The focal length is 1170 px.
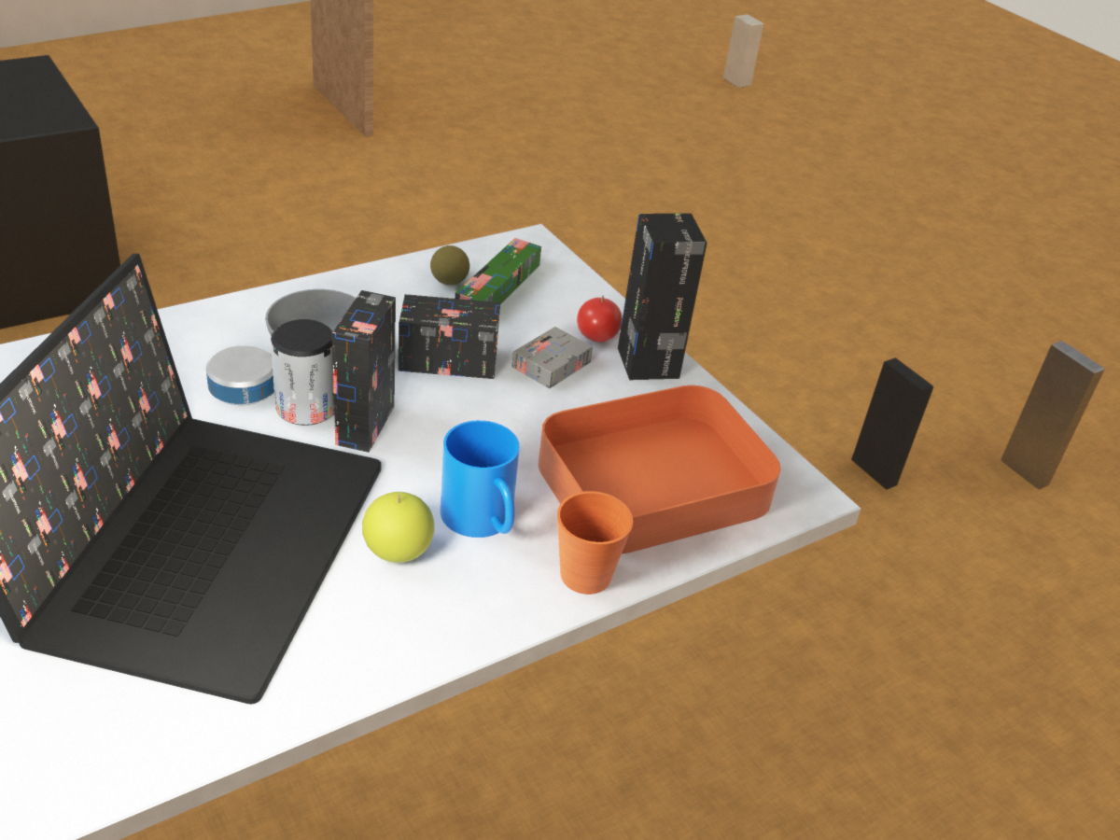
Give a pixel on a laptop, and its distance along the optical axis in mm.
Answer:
[156, 511], 1255 mm

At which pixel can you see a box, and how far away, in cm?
[448, 336], 147.7 cm

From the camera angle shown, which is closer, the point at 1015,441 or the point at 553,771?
the point at 553,771

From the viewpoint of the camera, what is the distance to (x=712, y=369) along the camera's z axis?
123.75 inches

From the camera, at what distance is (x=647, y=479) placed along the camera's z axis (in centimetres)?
139.0

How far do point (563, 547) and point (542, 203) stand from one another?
2702 millimetres

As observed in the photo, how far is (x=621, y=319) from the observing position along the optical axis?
1.59 meters

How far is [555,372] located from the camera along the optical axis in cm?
150.7

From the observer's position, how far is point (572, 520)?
1244mm

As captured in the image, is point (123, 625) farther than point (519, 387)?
No

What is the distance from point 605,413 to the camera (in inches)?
56.07

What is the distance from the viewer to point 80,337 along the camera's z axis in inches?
45.76

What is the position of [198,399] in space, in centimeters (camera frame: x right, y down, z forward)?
(-44.2, -2.5, 142.7)

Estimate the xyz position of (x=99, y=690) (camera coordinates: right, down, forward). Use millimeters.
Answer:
(-428, 251, 1084)

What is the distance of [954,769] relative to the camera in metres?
2.20

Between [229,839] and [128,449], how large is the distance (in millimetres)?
962

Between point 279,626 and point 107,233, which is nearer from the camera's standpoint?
point 279,626

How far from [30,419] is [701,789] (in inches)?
56.28

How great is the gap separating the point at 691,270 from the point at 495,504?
1.341ft
